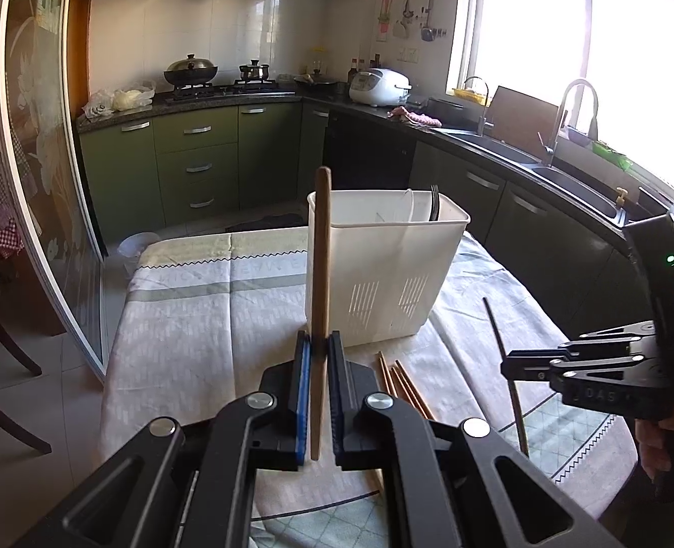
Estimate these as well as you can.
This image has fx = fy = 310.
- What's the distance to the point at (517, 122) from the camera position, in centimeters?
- 114 cm
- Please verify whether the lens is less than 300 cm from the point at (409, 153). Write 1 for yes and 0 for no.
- 1
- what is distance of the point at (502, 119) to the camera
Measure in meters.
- 1.20 m
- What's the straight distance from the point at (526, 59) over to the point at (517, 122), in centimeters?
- 41 cm
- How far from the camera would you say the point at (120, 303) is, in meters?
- 1.21 m
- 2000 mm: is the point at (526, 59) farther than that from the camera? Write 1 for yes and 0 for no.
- 0
